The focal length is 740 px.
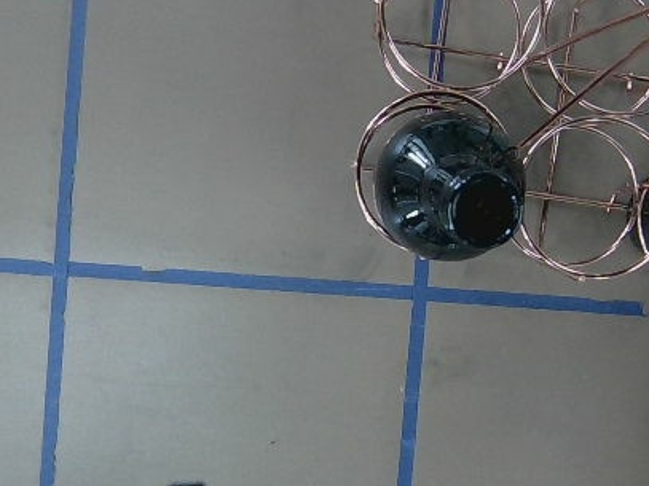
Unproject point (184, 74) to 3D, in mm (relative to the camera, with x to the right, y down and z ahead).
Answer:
(-94, -114, 505)

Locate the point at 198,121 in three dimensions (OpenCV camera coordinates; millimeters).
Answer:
(-85, -82, 506)

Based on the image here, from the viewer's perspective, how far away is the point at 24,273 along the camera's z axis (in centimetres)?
52.0

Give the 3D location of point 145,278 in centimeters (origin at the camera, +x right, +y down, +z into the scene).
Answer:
(-12.1, 2.4, 51.5)

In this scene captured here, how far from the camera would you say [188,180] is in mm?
509

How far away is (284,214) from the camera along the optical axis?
507mm

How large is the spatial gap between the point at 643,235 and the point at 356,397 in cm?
21.8

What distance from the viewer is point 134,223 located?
51.3cm

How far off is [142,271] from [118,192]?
0.06m

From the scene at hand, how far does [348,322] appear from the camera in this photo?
510 millimetres

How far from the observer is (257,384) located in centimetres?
51.6

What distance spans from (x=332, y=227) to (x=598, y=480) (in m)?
0.26

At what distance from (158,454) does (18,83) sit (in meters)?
0.27

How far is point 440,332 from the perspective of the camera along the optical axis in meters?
0.51

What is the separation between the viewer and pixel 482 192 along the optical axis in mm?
246

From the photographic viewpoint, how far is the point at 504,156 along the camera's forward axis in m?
0.33

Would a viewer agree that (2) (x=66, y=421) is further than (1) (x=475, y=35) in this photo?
Yes

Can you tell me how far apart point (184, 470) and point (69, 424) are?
0.278ft

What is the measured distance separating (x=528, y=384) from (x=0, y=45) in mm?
426
